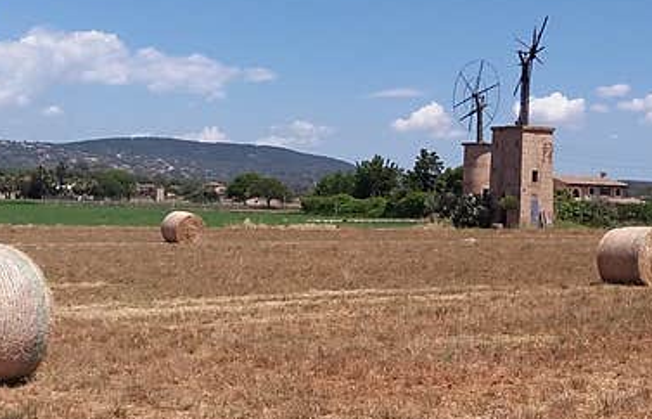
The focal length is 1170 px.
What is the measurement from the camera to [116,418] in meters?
10.9

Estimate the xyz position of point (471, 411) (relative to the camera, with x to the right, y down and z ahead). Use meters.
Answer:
(1.42, 1.98, 11.32)

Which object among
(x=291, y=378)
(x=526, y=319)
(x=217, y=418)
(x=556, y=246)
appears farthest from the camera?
(x=556, y=246)

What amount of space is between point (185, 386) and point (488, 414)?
11.2ft

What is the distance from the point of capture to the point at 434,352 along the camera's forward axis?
15520mm

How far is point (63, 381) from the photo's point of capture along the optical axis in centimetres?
1285

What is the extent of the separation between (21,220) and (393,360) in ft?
192

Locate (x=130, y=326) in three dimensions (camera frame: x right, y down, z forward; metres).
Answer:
(-2.99, 1.81, 18.25)

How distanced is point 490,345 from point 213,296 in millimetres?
8997

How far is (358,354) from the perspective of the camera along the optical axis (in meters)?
15.2

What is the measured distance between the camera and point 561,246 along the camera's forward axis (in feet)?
170

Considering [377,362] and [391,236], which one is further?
[391,236]

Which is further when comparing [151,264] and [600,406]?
[151,264]

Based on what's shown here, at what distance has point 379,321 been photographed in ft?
63.9

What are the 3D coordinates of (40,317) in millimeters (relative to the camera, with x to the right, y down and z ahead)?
(-2968, 1142, 12508)

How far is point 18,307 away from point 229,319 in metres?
7.44

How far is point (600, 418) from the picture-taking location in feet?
35.9

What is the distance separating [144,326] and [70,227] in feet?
145

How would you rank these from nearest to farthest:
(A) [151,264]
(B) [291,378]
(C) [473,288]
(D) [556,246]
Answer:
(B) [291,378]
(C) [473,288]
(A) [151,264]
(D) [556,246]

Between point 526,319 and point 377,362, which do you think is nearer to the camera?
point 377,362

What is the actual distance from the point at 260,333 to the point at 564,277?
49.1 feet

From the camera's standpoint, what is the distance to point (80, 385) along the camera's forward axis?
1266 cm

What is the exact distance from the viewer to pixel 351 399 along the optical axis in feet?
39.1
